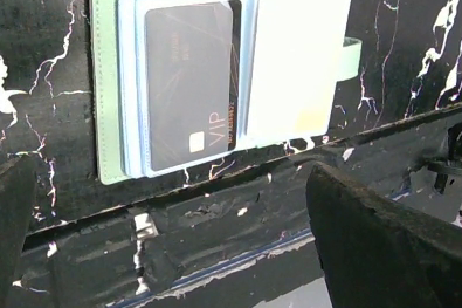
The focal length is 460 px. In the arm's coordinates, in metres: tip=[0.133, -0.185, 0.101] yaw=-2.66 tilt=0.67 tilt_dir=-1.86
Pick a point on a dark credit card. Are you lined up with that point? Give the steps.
Dark credit card: at (191, 39)
Going straight down, the gripper lands at: (83, 87)
Offset right in the picture ≈ 0.053 m
Offset up in the picture ≈ 0.020 m
Picture right, in the arm's axes = (cos(yaw), sin(yaw)) = (cos(-2.66), sin(-2.66)) = (-0.886, -0.463)
Picture up, in the arm's axes = (-sin(yaw), cos(yaw)) = (0.463, -0.886)
Move = offset right * picture right + offset up * picture up = 0.053 * (-0.886, -0.463) + 0.020 * (0.463, -0.886) = (-0.038, -0.042) m
Target = tip + move = (0.133, -0.185) + (-0.038, -0.042) = (0.095, -0.227) m
Distance to move = sqrt((-0.038)^2 + (-0.042)^2) = 0.057 m
Lined up (within 0.02 m)? 0.057 >= 0.02, so no
